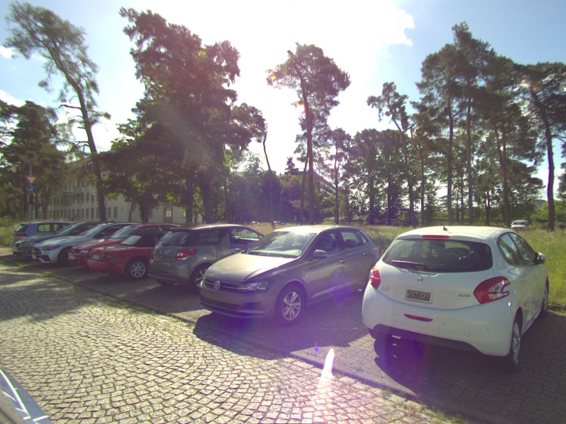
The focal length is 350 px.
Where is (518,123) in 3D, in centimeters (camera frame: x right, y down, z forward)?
(2588, -940, 3806)

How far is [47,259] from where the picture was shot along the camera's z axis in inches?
469

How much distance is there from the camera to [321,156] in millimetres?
64729

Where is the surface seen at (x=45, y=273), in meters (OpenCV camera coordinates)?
(-7.05, 1.77, 10.68)

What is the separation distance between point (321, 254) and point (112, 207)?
7511 centimetres

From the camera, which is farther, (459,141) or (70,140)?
(459,141)

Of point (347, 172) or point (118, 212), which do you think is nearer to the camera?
point (347, 172)

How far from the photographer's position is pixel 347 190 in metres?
56.8

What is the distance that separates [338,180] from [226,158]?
84.6 feet

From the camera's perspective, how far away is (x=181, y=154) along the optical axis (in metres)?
20.4

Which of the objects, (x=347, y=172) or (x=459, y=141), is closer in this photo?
(x=459, y=141)

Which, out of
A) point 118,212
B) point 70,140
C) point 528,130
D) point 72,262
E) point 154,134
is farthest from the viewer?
point 118,212

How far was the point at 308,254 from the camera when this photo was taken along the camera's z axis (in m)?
5.75

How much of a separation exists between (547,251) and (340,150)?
55019mm

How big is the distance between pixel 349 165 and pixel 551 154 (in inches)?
1059

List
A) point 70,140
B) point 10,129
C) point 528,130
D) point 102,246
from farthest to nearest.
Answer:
point 10,129 > point 528,130 > point 70,140 > point 102,246

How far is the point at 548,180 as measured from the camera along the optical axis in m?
38.0

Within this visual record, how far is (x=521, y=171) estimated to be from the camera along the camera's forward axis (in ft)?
153

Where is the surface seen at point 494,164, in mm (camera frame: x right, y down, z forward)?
(29883, -6584, 48967)

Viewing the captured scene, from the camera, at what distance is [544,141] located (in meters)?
36.4

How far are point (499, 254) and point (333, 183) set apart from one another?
5343 centimetres

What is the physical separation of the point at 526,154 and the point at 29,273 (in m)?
49.3

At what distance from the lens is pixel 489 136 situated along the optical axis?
39.3m
